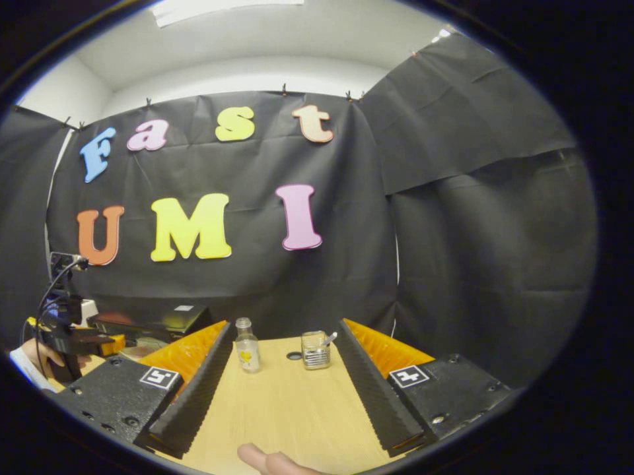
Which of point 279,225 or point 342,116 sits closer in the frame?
point 279,225

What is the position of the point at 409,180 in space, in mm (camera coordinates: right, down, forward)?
(413, -277, 840)

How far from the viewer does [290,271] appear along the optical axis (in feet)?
2.777

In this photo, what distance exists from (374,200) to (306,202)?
328mm

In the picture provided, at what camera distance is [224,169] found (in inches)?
32.63

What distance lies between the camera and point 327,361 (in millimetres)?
491

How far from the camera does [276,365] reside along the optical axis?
503 mm

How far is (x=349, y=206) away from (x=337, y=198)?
0.068 meters

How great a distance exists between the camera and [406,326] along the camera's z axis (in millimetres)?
840

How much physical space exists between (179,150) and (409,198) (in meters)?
1.073

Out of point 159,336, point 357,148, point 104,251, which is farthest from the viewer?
point 357,148

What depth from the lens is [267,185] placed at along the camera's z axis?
0.868 metres

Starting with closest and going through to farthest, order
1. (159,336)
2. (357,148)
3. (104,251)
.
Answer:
(159,336)
(104,251)
(357,148)

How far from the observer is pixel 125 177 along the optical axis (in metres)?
0.647

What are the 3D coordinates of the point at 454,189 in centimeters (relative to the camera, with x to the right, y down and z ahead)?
(50.6, -19.6, 63.8)

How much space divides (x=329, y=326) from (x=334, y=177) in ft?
2.463

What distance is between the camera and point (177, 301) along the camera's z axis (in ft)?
2.276

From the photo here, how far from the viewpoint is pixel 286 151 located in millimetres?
908

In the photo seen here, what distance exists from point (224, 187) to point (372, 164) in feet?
2.373

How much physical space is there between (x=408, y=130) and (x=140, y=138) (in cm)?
129.8

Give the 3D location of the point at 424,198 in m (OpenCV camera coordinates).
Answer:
(0.447, -0.176, 0.781)

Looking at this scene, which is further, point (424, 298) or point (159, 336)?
point (424, 298)

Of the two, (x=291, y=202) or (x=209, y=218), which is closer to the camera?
(x=209, y=218)
